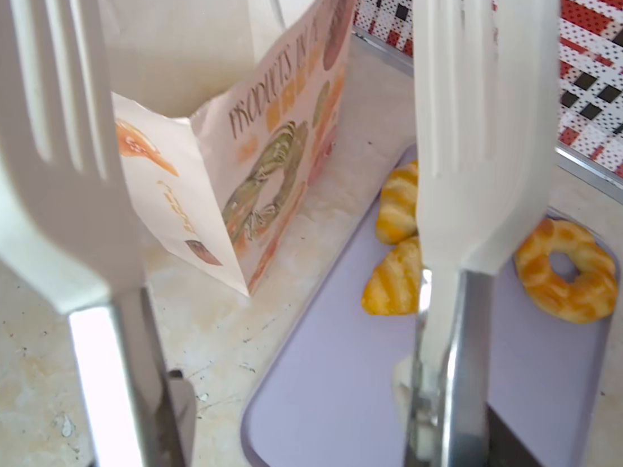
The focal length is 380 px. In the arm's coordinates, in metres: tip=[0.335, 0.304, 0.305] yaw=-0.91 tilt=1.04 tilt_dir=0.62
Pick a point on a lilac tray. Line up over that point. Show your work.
Lilac tray: at (536, 373)
Where the gripper would land: (282, 423)
Offset right in the image ≈ 0.245 m
Offset up in the image ≈ 0.036 m
Image right, in the arm's axes = (cos(yaw), sin(yaw)) = (cos(-0.91), sin(-0.91)) = (0.614, -0.790)
Image up, in the arm's axes = (-sin(yaw), cos(yaw)) = (0.790, 0.614)
Move = offset right × image right + offset up × image up = 0.245 × (0.614, -0.790) + 0.036 × (0.790, 0.614) = (0.179, -0.171) m
Goal = tip + move = (0.335, 0.304) + (0.179, -0.171) = (0.514, 0.133) m
Distance to move = √(0.179² + (-0.171)²) = 0.248 m
Lined up already (within 0.02 m)? 0.248 ≥ 0.02, so no
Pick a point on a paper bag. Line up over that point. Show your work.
Paper bag: at (226, 22)
Where the gripper would land: (282, 423)
Offset right in the image ≈ -0.064 m
Offset up in the image ≈ 0.303 m
Image right, in the arm's axes = (cos(yaw), sin(yaw)) = (cos(-0.91), sin(-0.91)) = (0.614, -0.790)
Image up, in the arm's axes = (-sin(yaw), cos(yaw)) = (0.790, 0.614)
Move = offset right × image right + offset up × image up = -0.064 × (0.614, -0.790) + 0.303 × (0.790, 0.614) = (0.200, 0.237) m
Goal = tip + move = (0.335, 0.304) + (0.200, 0.237) = (0.535, 0.541) m
Distance to move = √(0.200² + 0.237²) = 0.310 m
Lined up already (within 0.02 m)? 0.310 ≥ 0.02, so no
